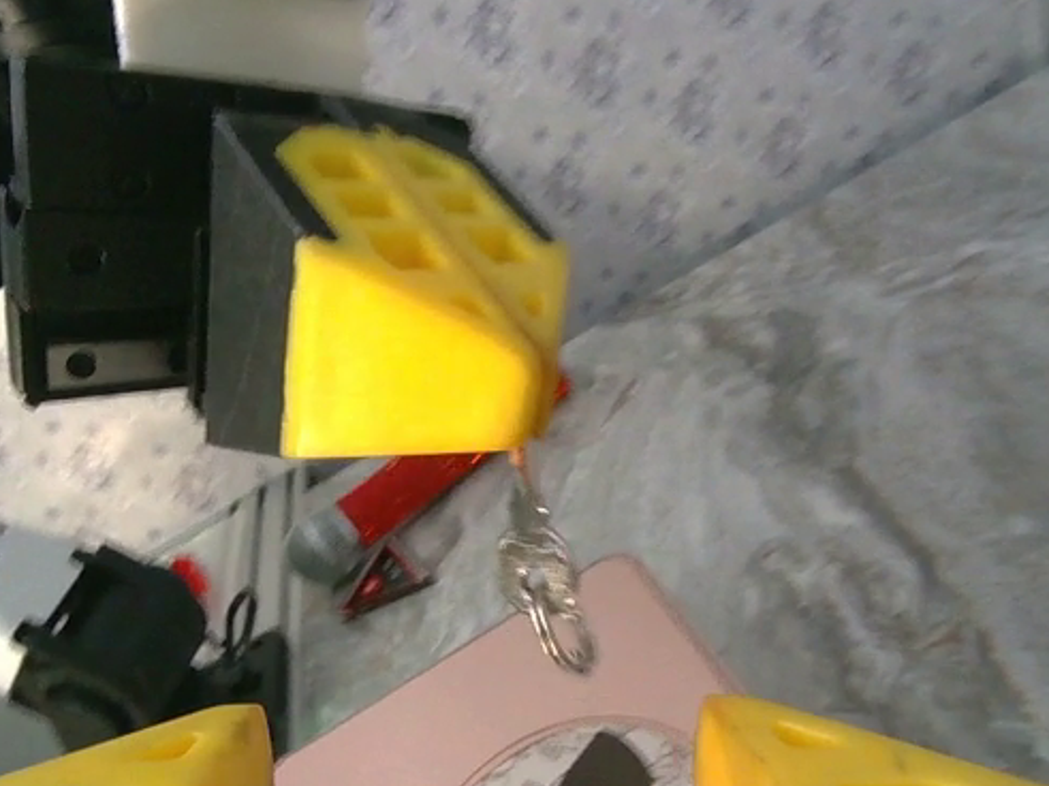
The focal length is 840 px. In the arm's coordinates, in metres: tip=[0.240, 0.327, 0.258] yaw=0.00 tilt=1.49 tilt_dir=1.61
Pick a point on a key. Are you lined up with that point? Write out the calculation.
Key: at (535, 545)
Going straight down, the gripper lands: below the picture
Error right in the picture ≈ 0.007 m
Error up in the picture ≈ 0.036 m
Picture right, in the arm's axes = (cos(yaw), sin(yaw)) = (cos(0.00), sin(0.00)) = (1.000, 0.000)
Picture up, in the arm's axes = (-sin(yaw), cos(yaw)) = (0.000, 1.000)
Move = error right × picture right + error up × picture up = 0.007 × (1.000, 0.000) + 0.036 × (0.000, 1.000) = (0.007, 0.036) m
Target = tip + move = (0.240, 0.327) + (0.007, 0.036) = (0.247, 0.363) m
Distance to move = √(0.007² + 0.036²) = 0.037 m
Lined up (within 0.02 m)? 0.037 ≥ 0.02, so no
